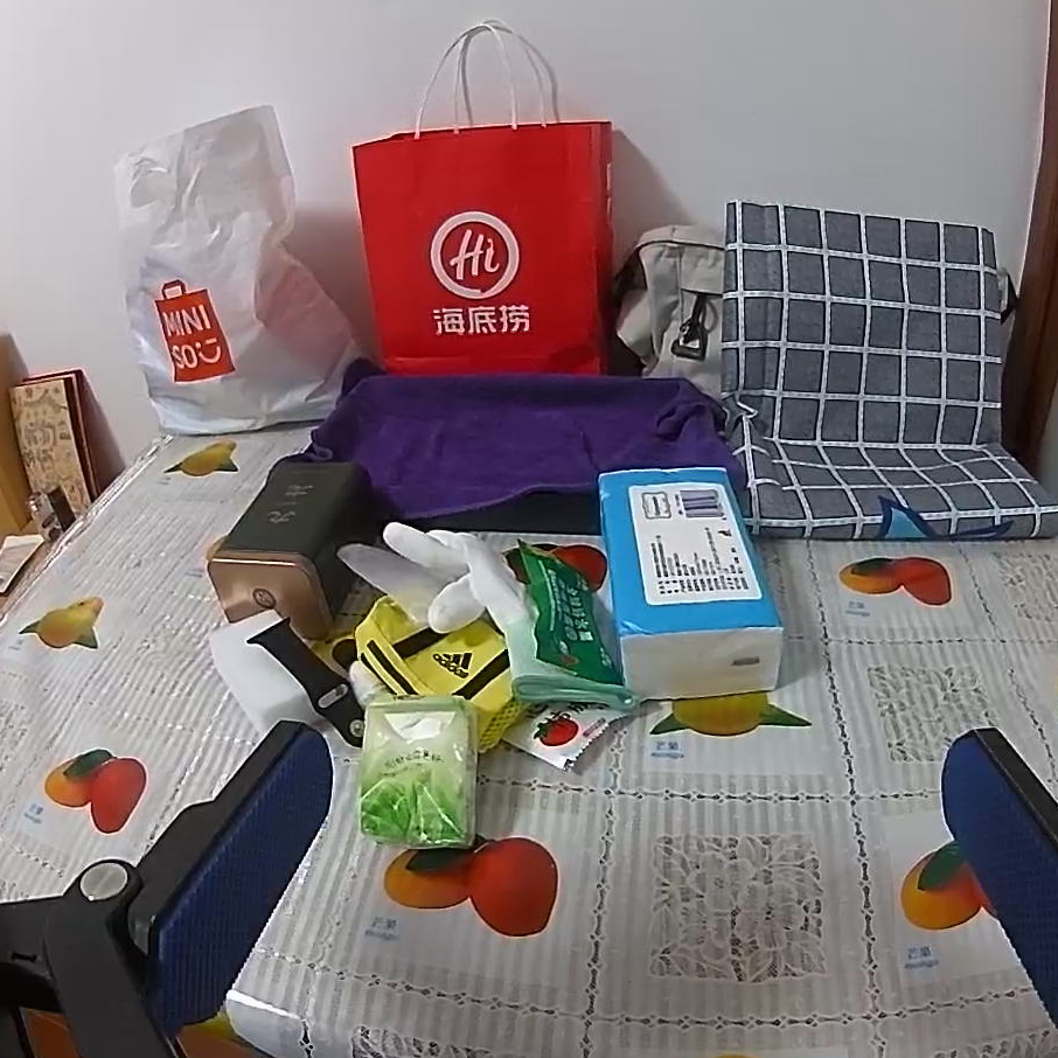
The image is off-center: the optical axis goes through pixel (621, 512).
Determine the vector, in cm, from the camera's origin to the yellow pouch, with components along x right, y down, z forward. [-9.8, 8.0, 39.6]
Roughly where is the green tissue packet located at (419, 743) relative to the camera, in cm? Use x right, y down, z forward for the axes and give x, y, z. [-10.5, 10.6, 32.4]
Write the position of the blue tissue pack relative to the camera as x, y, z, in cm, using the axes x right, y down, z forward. [3.2, 5.0, 37.9]
